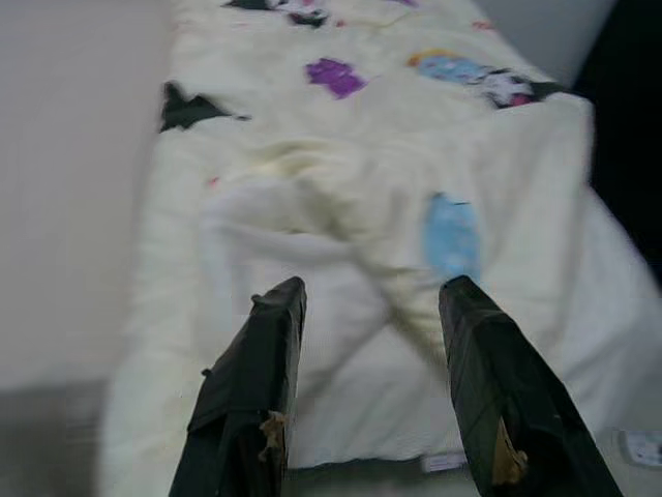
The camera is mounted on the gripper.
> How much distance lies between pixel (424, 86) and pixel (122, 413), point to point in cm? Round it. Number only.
56
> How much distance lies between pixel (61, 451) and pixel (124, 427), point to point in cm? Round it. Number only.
21
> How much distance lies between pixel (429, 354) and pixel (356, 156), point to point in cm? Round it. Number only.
18
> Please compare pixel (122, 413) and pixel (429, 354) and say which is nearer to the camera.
pixel (122, 413)
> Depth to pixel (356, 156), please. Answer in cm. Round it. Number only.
33
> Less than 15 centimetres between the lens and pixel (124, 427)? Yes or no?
no
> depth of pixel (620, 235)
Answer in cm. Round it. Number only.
49
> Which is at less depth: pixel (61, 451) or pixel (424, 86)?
pixel (61, 451)
